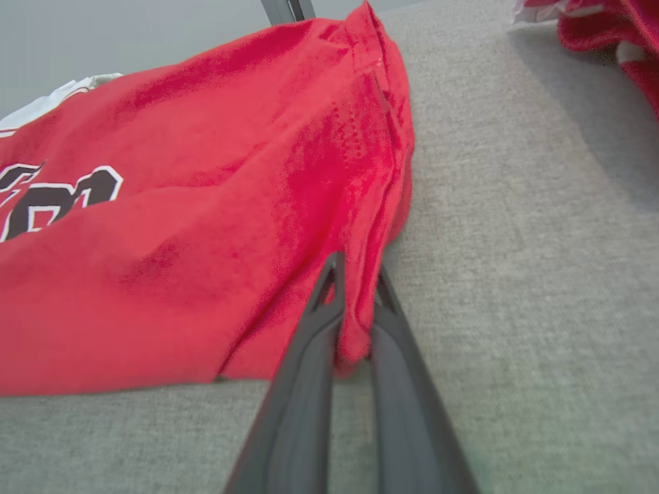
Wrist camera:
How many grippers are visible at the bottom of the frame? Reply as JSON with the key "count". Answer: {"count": 1}
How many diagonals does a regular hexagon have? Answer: 9 diagonals
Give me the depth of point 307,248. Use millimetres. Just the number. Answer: 112
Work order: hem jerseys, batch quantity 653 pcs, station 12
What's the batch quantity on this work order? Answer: 653 pcs
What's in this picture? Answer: A dark two-fingered gripper is pinching the edge of a red cloth with black and white lettering on a grey fabric-like surface, with more red and white cloth at the top right.
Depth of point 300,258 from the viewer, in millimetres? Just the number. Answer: 112
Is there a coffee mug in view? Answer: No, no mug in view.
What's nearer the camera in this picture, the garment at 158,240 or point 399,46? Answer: garment at 158,240
